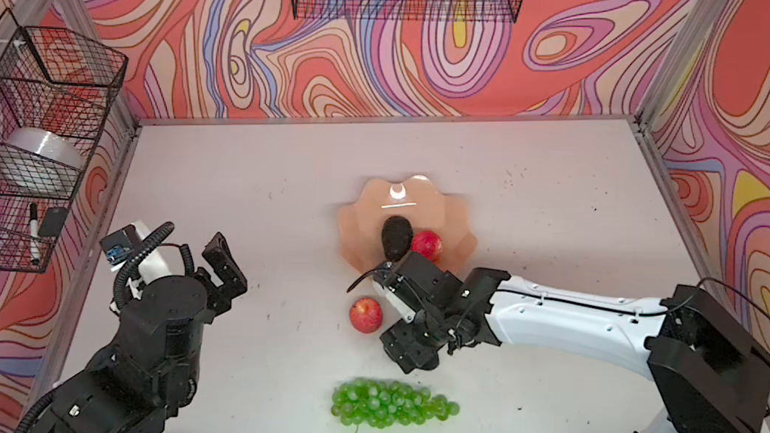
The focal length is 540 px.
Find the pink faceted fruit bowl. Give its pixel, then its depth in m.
(360, 220), 1.021 m
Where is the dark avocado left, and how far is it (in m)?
(396, 233), 0.987 m
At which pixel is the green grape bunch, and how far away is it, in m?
(356, 403), 0.803 m
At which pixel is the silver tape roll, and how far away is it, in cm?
(62, 148), 74.8 cm
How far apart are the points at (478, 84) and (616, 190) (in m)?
0.367
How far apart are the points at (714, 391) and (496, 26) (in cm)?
81.9
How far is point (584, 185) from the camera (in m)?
1.126
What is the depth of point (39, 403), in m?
0.471
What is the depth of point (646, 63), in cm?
117.9
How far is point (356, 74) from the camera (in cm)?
119.1
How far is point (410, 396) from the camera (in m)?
0.806
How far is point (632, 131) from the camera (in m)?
1.243
